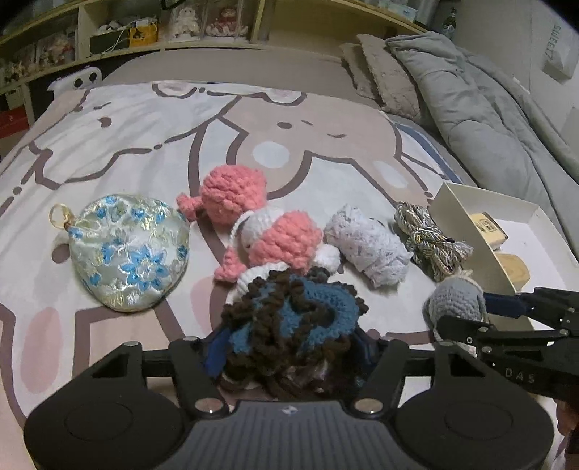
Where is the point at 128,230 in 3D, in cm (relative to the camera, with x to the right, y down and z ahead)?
(-10.7, -2.3, 15.7)

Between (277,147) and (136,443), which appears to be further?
(277,147)

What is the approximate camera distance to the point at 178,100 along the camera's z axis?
0.366 meters

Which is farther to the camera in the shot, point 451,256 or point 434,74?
point 434,74

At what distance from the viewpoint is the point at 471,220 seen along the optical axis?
24.4 centimetres

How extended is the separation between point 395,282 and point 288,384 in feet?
0.418

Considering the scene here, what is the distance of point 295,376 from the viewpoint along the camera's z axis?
0.130 metres

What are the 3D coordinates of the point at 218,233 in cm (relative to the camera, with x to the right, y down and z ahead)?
(-5.8, -2.6, 21.6)

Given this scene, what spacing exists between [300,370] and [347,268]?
12.1 centimetres

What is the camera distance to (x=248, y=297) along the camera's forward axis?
0.443 ft

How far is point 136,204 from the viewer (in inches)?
6.67

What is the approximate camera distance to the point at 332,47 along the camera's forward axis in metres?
0.931

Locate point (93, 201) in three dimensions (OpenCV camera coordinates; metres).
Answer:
(-0.187, -0.061, 0.205)

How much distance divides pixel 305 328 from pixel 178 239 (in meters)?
0.111

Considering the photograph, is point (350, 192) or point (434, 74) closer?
point (350, 192)

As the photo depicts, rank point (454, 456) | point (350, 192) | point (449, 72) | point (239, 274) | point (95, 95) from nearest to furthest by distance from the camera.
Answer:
1. point (454, 456)
2. point (239, 274)
3. point (350, 192)
4. point (95, 95)
5. point (449, 72)

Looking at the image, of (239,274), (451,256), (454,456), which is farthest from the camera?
(451,256)

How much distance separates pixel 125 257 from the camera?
150 mm

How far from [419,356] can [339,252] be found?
6.08 inches

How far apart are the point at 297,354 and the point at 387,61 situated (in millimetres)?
883

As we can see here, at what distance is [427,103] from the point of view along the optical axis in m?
0.572

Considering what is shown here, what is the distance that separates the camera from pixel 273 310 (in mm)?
125

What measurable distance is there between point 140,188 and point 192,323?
0.154 metres
